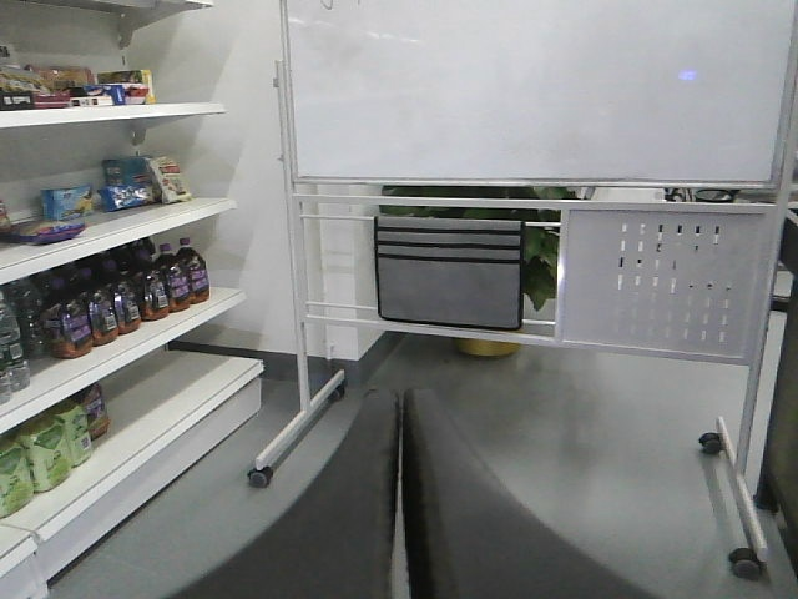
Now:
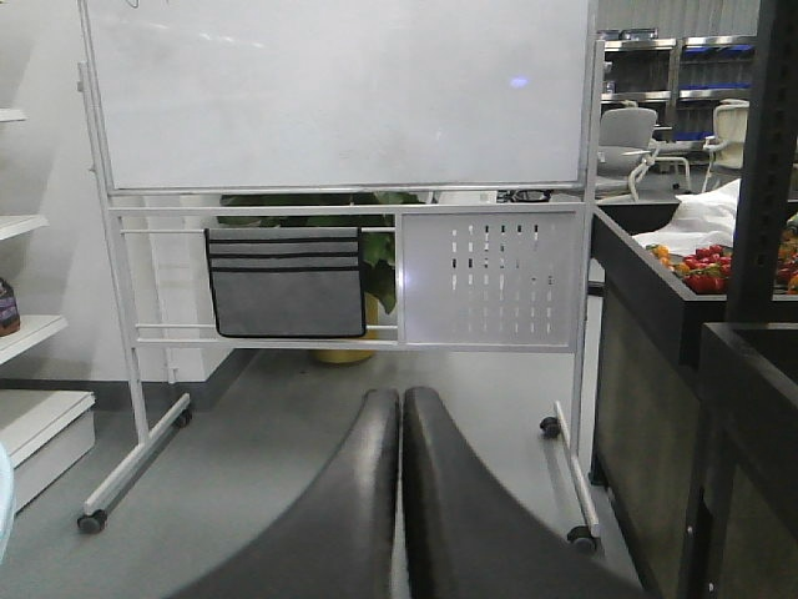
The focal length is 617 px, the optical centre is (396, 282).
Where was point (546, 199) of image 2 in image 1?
[731, 199]
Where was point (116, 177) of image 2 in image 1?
[300, 166]
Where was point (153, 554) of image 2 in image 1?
hidden
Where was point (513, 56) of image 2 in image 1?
[704, 48]
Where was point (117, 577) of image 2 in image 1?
hidden
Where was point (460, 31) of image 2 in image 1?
[648, 23]
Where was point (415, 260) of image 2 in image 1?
[579, 256]
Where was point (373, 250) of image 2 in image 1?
[529, 245]
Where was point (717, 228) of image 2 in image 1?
out of view
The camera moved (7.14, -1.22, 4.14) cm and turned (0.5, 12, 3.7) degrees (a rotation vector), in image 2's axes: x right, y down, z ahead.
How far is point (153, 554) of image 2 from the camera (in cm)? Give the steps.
In image 1: hidden, so can't triangulate
Depth by eye ~ 146.9 cm
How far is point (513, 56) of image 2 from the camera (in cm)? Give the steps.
In image 1: (704, 48)
Lens distortion: small
Corrected for the turn = (704, 48) rotated by (-0.5, -12, -3.7) degrees = (541, 57)
Shift in x = 541 - 513 = 28 px
Pixels from centre = 541 - 396 = 145 px
Depth = (focal length * move right - pixels from centre * move ahead) / shift = (617 * 7.14 - 145 * 4.14) / 28 = (4405.38 - 600.3) / 28 = 3805.08 / 28 = 135.9 cm
